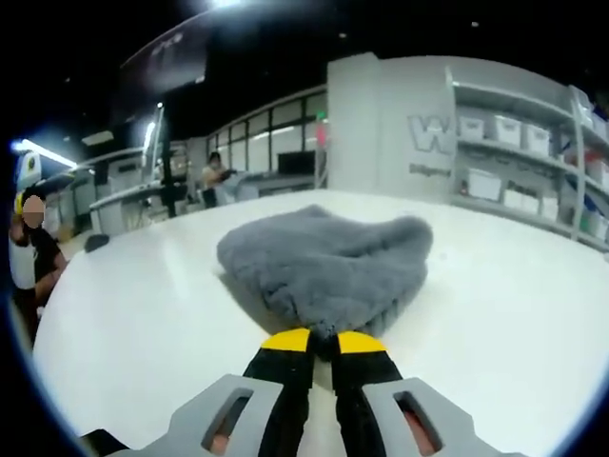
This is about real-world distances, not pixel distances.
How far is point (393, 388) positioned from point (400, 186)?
2.624 metres

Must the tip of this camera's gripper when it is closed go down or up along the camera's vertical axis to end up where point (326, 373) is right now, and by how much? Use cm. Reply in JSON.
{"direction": "down", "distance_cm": 3.6}

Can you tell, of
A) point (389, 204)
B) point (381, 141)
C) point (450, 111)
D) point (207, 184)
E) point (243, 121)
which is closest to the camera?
point (389, 204)

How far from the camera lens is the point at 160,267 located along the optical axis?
24.3cm

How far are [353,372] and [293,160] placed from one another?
11.891ft

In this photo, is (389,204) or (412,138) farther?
(412,138)

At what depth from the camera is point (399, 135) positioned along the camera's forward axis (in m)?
2.169

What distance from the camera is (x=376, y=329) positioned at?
13.4cm

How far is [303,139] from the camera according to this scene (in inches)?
143.21

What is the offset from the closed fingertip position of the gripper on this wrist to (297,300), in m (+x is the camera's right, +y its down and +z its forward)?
(-0.024, -0.014, 0.000)

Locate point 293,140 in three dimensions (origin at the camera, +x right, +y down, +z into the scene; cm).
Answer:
(-48.6, -197.4, 377.4)

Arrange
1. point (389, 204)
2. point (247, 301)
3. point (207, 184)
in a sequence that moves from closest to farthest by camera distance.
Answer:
1. point (247, 301)
2. point (389, 204)
3. point (207, 184)

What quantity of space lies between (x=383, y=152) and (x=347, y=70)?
1309mm

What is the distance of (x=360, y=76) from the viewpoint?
6.620ft

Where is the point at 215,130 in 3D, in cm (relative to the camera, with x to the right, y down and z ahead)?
(-303.7, -317.0, 486.2)

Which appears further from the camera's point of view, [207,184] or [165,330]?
[207,184]

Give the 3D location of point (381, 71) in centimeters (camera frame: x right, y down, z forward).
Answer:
(86.3, -224.1, 195.1)

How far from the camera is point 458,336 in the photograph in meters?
0.126

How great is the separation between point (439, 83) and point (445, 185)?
133.9 centimetres

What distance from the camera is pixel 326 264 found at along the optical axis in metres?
0.151

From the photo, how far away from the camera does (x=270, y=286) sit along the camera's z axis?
143 mm

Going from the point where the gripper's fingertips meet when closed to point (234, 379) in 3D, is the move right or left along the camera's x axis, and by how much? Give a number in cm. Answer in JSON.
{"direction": "left", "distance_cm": 4.4}

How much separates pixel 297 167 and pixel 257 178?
1265 millimetres

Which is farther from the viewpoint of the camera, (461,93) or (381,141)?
(381,141)

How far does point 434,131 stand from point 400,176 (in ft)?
2.478

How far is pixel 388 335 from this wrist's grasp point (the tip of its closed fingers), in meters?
0.052

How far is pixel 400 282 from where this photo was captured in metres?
0.147
